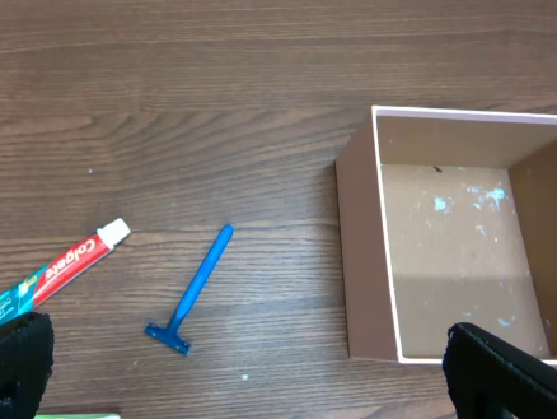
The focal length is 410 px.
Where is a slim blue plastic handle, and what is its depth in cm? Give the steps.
Pixel: (207, 266)
Edge pixels: (172, 328), (230, 226)
Apparent size = sqrt((230 - 172)^2 + (328 - 226)^2) = 117 px
Real size ≈ 9.9 cm
Depth = focal length * real size / apparent size = 410 * 9.9 / 117 = 34.7 cm
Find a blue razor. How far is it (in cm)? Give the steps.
Pixel: (162, 334)
Edge pixels: (165, 344), (229, 226)
Apparent size = sqrt((229 - 165)^2 + (344 - 226)^2) = 134 px
Real size ≈ 11.3 cm
Depth = focal length * real size / apparent size = 410 * 11.3 / 134 = 34.6 cm
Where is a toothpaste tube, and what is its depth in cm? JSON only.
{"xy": [26, 296], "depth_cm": 33.7}
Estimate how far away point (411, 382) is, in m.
0.350
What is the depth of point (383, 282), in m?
0.284
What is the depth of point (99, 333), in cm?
34.5
